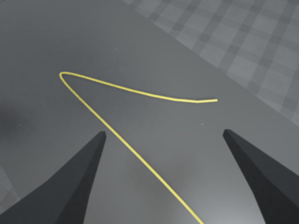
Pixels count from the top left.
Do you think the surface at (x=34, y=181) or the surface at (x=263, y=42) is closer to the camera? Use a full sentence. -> Comparing the surface at (x=34, y=181) with the surface at (x=263, y=42), the nearer to the camera is the surface at (x=34, y=181).
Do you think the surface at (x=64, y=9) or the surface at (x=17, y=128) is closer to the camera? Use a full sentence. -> Comparing the surface at (x=64, y=9) with the surface at (x=17, y=128), the nearer to the camera is the surface at (x=17, y=128).
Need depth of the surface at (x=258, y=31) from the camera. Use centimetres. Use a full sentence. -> The distance between the lens and the surface at (x=258, y=31) is 23.0cm.
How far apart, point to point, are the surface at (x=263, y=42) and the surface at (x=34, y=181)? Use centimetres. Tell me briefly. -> Straight-line distance, the surface at (x=263, y=42) to the surface at (x=34, y=181): 39.0cm.
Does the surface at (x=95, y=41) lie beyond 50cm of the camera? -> No.
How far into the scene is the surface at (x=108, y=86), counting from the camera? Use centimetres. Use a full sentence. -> The z-distance from the camera to the surface at (x=108, y=86) is 21.4cm.
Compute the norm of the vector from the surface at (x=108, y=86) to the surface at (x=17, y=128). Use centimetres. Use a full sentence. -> The actual distance between the surface at (x=108, y=86) and the surface at (x=17, y=128) is close to 14.4cm.
